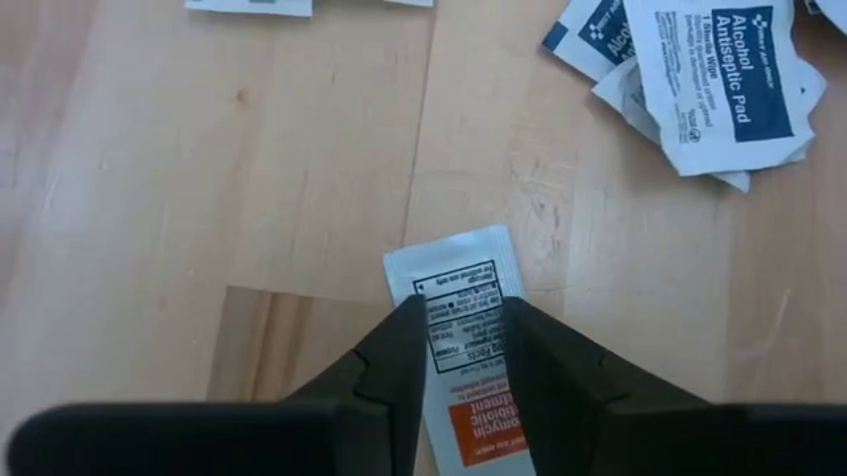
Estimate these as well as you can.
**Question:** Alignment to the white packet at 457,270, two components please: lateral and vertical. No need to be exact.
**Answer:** Left by 2 mm; up by 8 mm

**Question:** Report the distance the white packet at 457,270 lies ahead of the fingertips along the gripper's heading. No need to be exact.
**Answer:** 7 mm

